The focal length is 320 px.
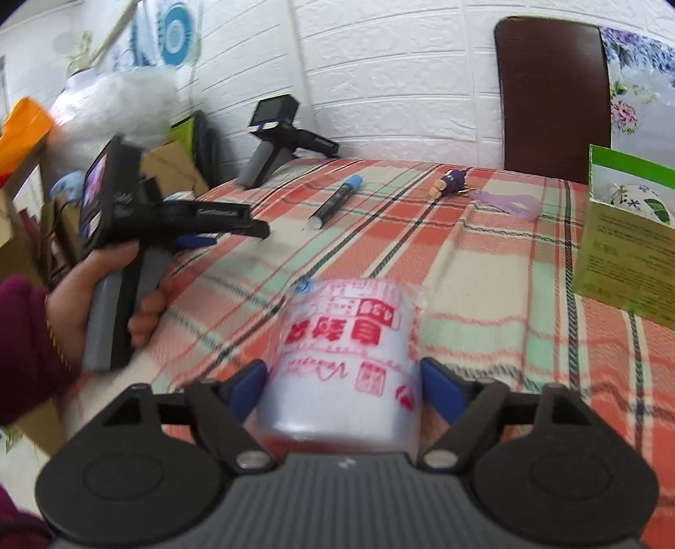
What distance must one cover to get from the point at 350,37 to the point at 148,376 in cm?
57.7

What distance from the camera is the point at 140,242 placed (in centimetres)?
21.5

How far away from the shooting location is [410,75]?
17.26 inches

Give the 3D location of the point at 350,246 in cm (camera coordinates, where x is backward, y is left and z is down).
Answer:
(-27.6, -1.1, -2.4)

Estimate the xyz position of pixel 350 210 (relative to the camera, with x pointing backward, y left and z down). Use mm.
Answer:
(-341, -14, -69)

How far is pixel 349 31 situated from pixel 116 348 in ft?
1.887

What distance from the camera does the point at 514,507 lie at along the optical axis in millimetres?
36

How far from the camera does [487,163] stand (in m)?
0.446

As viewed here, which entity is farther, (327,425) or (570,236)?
(570,236)

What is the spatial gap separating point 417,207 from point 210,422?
0.987 ft

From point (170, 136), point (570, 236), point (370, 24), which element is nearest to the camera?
point (570, 236)

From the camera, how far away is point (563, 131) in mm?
330

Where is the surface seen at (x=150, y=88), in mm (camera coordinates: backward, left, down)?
(-577, 456, -459)

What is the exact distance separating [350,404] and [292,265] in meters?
0.178

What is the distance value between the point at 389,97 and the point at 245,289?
426 mm

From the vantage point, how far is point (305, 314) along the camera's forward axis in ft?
0.437

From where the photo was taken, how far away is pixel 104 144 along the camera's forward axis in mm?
517

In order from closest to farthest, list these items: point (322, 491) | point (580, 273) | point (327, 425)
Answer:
point (322, 491) → point (327, 425) → point (580, 273)

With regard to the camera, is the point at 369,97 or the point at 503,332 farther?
the point at 369,97

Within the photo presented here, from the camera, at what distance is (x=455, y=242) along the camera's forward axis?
0.246 metres

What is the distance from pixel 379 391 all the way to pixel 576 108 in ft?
1.509

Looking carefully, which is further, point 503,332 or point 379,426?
point 503,332

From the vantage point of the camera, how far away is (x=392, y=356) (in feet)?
0.376
